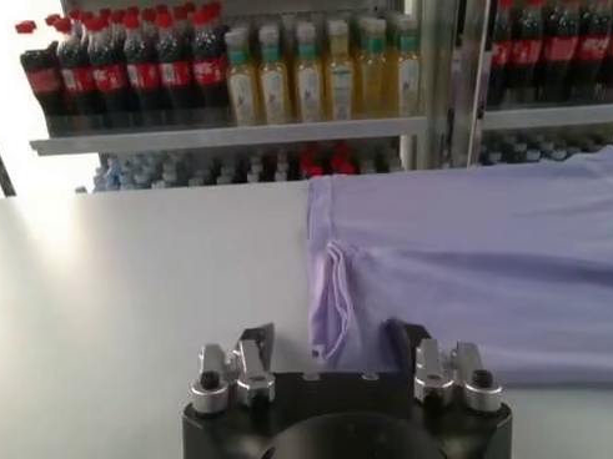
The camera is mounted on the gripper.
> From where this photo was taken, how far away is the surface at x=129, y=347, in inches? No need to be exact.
Depth: 9 inches.
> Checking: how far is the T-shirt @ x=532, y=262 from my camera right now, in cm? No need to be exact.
It's 28 centimetres away.
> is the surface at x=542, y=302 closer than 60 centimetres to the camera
Yes.
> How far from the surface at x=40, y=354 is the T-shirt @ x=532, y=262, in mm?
That's roughly 317 millimetres.
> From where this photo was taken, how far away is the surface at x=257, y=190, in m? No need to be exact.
0.41 metres from the camera.
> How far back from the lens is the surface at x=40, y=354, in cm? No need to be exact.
The surface at x=40, y=354 sits about 23 centimetres away.
